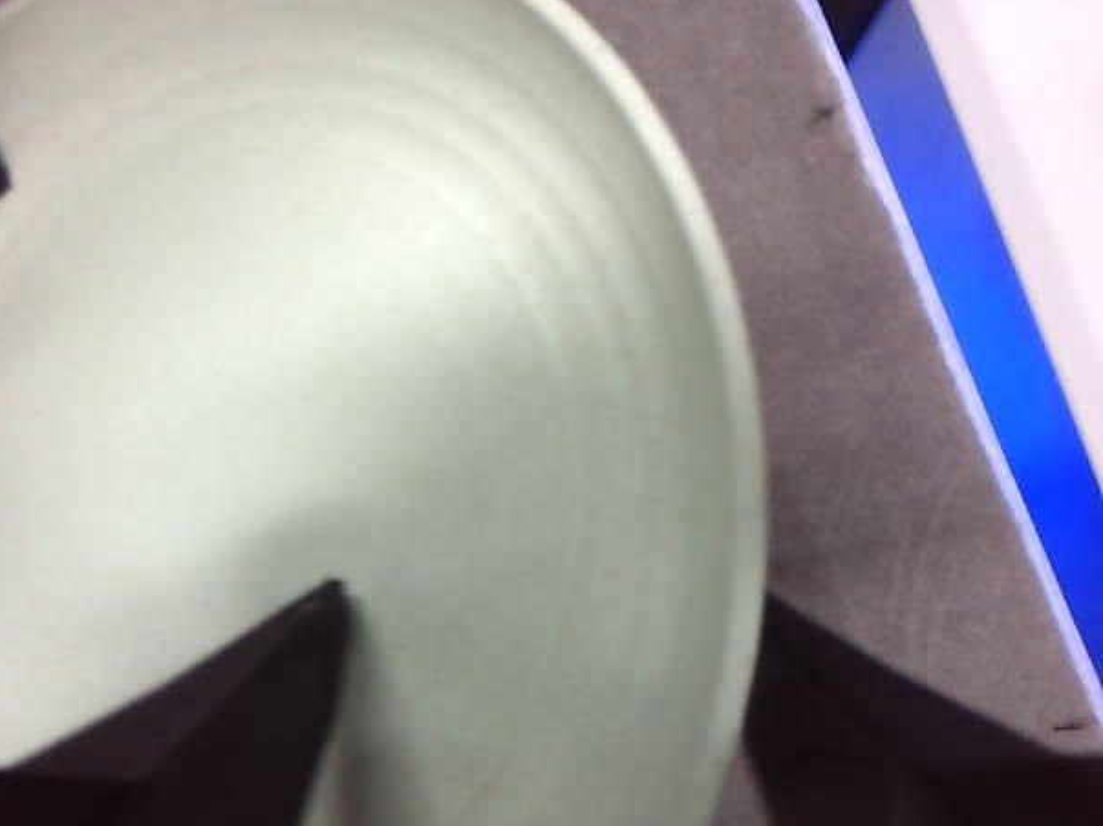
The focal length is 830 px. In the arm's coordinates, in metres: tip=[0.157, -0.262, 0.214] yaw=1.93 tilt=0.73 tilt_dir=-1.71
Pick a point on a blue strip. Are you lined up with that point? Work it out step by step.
Blue strip: pixel (975, 271)
Where the gripper would land if it went straight down: (531, 603)
Error right in the picture ~ 0.025 m
Error up in the picture ~ 0.076 m
Picture right, in the arm's axes = (cos(yaw), sin(yaw)) = (cos(1.93), sin(1.93)) = (-0.352, 0.936)
Picture up, in the arm's axes = (-sin(yaw), cos(yaw)) = (-0.936, -0.352)
Move = error right * picture right + error up * picture up = 0.025 * (-0.352, 0.936) + 0.076 * (-0.936, -0.352) = (-0.080, -0.003) m
Target = tip + move = (0.157, -0.262) + (-0.080, -0.003) = (0.077, -0.265) m
Distance to move = sqrt((-0.080)**2 + (-0.003)**2) = 0.080 m
Lined up (within 0.02 m)? 0.080 >= 0.02, so no
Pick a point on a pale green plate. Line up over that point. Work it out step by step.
Pale green plate: pixel (355, 362)
Where the gripper would land if it went straight down: (531, 603)
Error right in the picture ~ -0.026 m
Error up in the picture ~ 0.039 m
Picture right, in the arm's axes = (cos(yaw), sin(yaw)) = (cos(1.93), sin(1.93)) = (-0.352, 0.936)
Picture up, in the arm's axes = (-sin(yaw), cos(yaw)) = (-0.936, -0.352)
Move = error right * picture right + error up * picture up = -0.026 * (-0.352, 0.936) + 0.039 * (-0.936, -0.352) = (-0.027, -0.038) m
Target = tip + move = (0.157, -0.262) + (-0.027, -0.038) = (0.130, -0.300) m
Distance to move = sqrt((-0.027)**2 + (-0.038)**2) = 0.047 m
Lined up before moving (within 0.02 m)? 0.047 >= 0.02, so no
